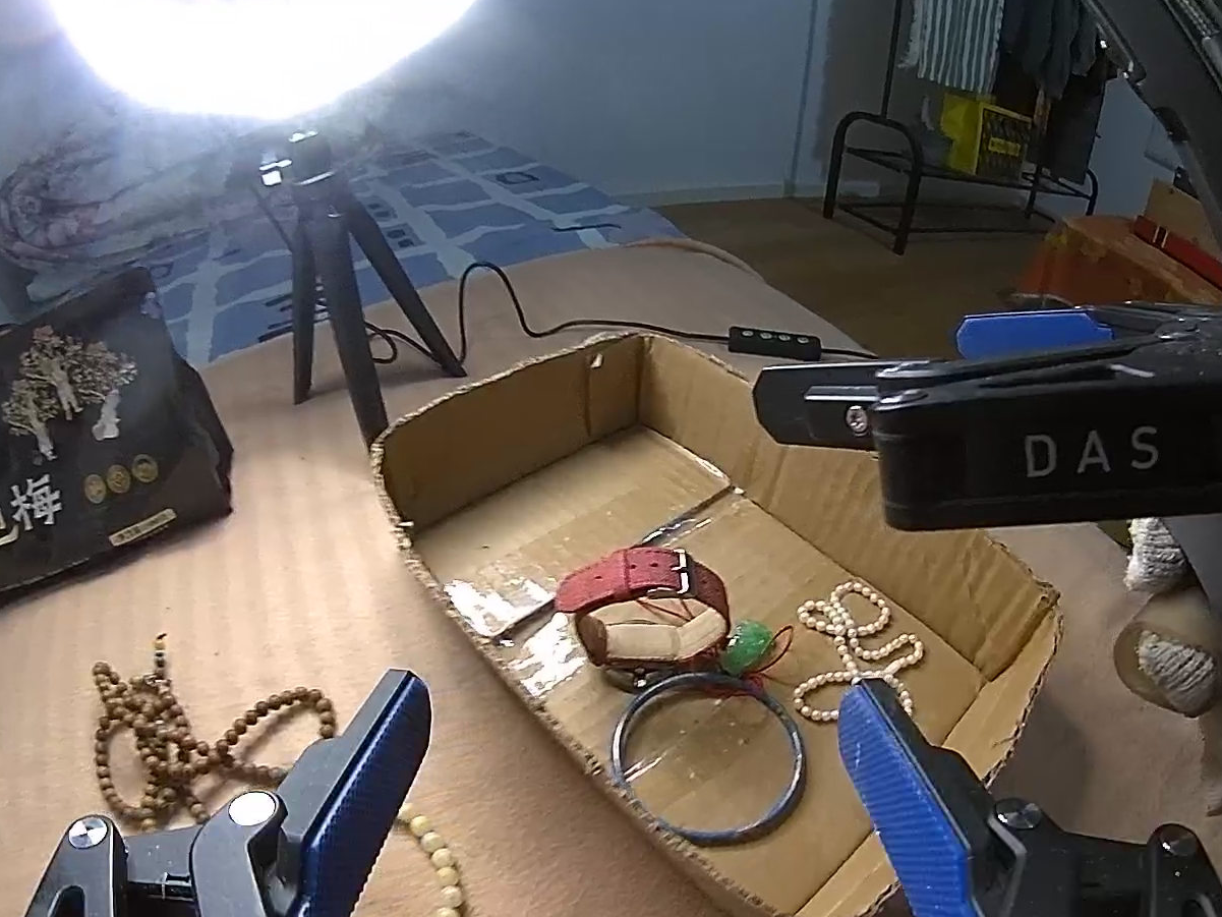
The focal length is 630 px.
1. how wide the red-strap watch is (centimetres)? Just the number.
6.2
2. Who's closer to the camera, the cardboard box at x=588, y=451 or the red-strap watch?
red-strap watch
3. What's the z-distance of the black tripod from the camera (centimetres)? Just the number.
28.5
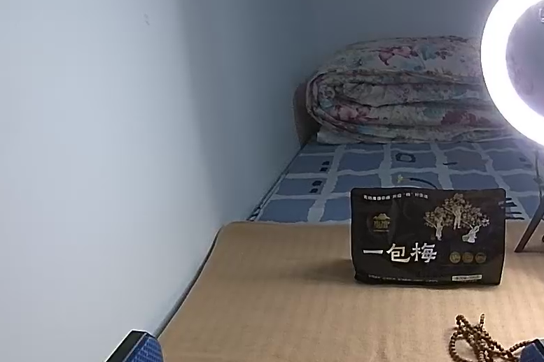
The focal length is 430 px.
4. how wide the black snack bag is (centimetres)? Just the number.
15.0
5. What's the z-distance of the black snack bag from the camera (centimetres)? Just the number.
64.6
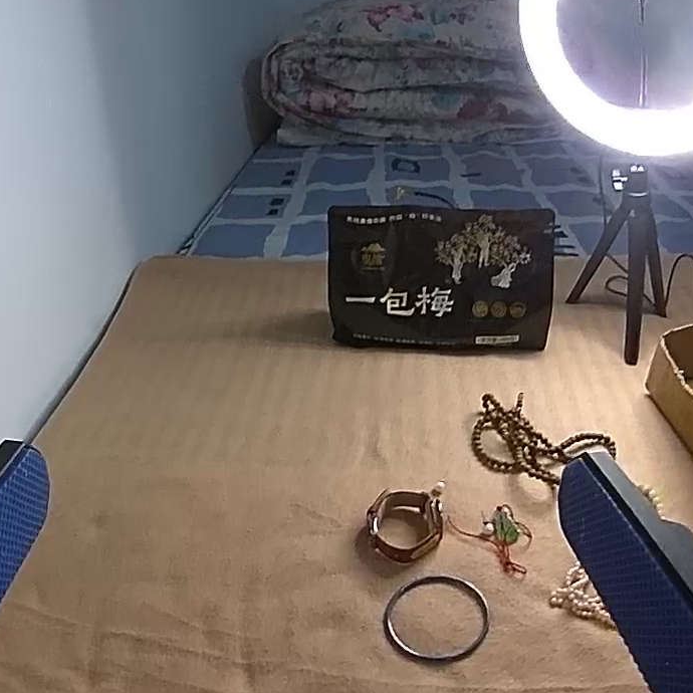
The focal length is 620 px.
6. What's the z-distance of the black snack bag from the camera (centimetres)? Just the number.
63.5
